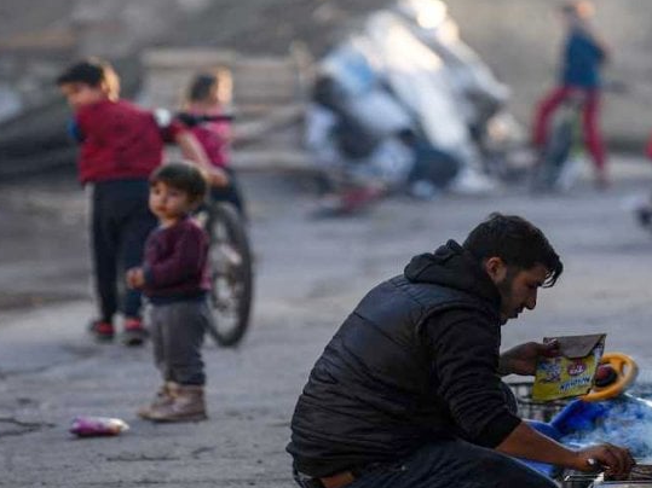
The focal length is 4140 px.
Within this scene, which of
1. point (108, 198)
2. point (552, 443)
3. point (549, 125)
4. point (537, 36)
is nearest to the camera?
point (552, 443)

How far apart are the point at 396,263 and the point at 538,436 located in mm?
21595

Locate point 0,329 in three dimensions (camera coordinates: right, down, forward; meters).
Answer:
(-2.08, 0.55, 26.55)

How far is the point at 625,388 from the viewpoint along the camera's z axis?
13.8 metres

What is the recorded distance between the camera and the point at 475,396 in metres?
11.1

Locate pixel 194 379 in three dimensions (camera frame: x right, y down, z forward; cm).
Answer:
(-57, 59, 1785)

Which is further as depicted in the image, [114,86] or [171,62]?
[171,62]

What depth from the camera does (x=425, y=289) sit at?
37.5 feet

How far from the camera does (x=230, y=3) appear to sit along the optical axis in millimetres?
53597

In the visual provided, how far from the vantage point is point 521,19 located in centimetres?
6301

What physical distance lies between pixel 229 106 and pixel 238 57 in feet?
12.3

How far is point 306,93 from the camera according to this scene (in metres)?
49.4

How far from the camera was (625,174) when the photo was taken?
5269 centimetres

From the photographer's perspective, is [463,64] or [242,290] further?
[463,64]

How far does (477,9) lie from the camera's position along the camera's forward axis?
207 feet

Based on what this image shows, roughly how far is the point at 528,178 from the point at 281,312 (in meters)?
24.8

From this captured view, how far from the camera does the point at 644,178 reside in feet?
168

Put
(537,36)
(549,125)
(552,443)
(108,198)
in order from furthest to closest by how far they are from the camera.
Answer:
(537,36) → (549,125) → (108,198) → (552,443)

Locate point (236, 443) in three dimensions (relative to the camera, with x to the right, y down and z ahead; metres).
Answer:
(-0.36, 0.80, 16.52)

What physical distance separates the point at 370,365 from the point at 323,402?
308mm

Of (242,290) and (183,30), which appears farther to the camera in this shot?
(183,30)

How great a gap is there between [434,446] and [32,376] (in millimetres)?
9847

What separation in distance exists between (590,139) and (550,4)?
15248mm
